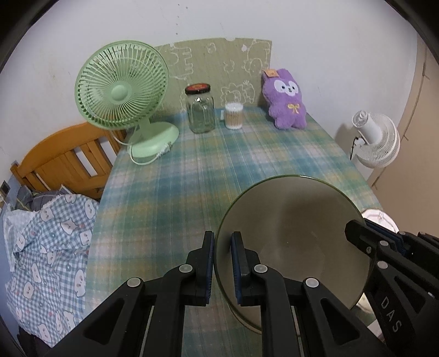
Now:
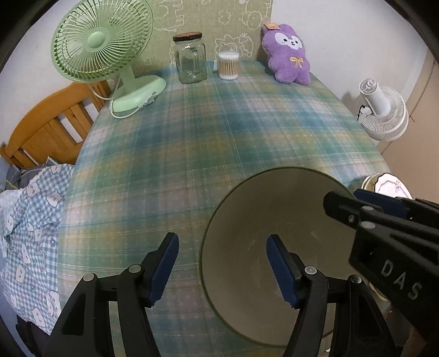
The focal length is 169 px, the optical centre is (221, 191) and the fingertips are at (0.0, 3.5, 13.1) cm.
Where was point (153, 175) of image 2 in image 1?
[176, 221]
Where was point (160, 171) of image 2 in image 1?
[182, 218]
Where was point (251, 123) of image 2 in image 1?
[255, 175]
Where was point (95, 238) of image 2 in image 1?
[127, 270]
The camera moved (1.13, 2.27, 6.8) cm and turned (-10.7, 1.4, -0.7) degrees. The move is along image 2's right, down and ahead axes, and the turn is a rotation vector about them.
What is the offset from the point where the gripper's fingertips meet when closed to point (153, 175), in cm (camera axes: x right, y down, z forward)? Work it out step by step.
Match in image 1: (176, 221)
Lens distortion: too large to triangulate
Depth by eye ≈ 24.1 cm
Right of the camera ≈ -10.3 cm
Down from the camera ≈ -2.4 cm
From the fingertips = (right, down, depth) − fingertips = (-10.3, -2.4, 24.1) − (0.0, 3.5, 13.1) = (-10.3, -5.9, 11.0) cm
Between the fingers? no
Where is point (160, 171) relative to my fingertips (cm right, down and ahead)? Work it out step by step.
Match in image 1: (182, 218)
Lens distortion: too large to triangulate
Depth by eye ≈ 24.4 cm
Right of the camera ≈ -9.3 cm
Down from the camera ≈ -3.1 cm
From the fingertips = (right, down, depth) − fingertips = (-9.3, -3.1, 24.4) − (0.0, 3.5, 13.1) = (-9.3, -6.6, 11.3) cm
Between the fingers? no
